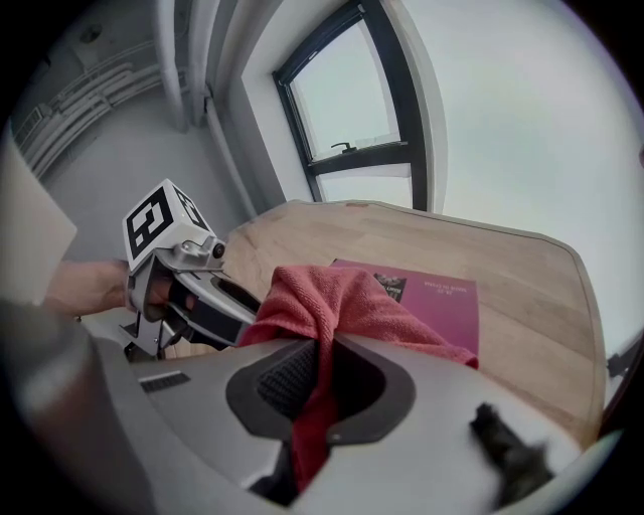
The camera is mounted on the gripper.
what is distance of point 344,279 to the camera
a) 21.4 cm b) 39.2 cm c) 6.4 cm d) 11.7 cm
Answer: d) 11.7 cm
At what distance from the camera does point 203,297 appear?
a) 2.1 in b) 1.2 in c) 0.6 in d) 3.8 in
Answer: d) 3.8 in
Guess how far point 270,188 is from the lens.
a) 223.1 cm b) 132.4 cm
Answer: b) 132.4 cm
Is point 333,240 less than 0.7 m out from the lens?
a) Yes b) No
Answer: a) Yes
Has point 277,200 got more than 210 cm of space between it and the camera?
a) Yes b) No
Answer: b) No
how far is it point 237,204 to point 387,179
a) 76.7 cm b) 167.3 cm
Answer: b) 167.3 cm
